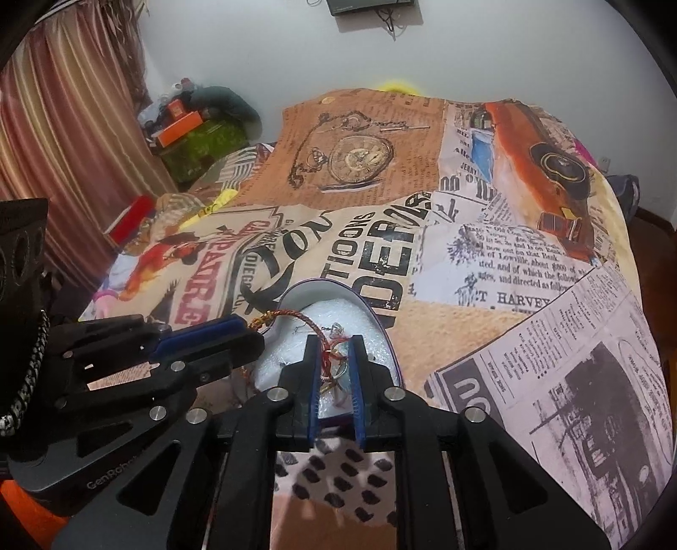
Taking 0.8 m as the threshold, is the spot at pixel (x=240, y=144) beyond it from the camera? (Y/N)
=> Y.
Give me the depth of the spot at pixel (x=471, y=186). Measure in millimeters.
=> 325 mm.
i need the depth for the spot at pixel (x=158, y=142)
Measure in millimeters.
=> 1196 mm.
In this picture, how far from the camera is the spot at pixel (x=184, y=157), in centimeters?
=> 128.9 cm.
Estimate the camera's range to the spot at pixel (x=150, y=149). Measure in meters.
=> 1.293 m.
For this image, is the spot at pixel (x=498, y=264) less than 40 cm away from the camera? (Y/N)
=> Y.
